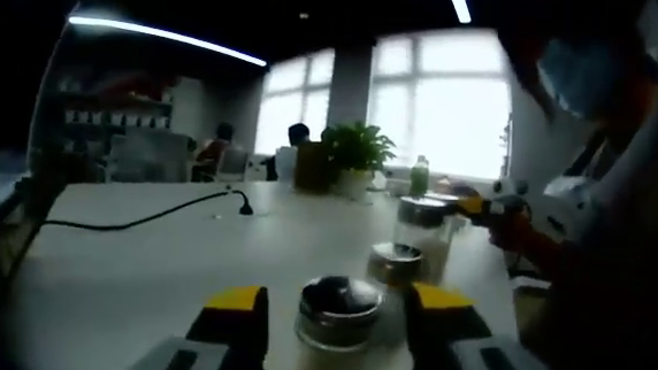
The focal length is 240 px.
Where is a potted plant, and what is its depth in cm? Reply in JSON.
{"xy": [357, 147], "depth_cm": 111.5}
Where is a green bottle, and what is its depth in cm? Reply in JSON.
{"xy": [420, 172], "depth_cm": 79.8}
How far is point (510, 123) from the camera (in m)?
1.95
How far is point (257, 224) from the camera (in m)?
0.51
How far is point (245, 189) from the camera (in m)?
1.00
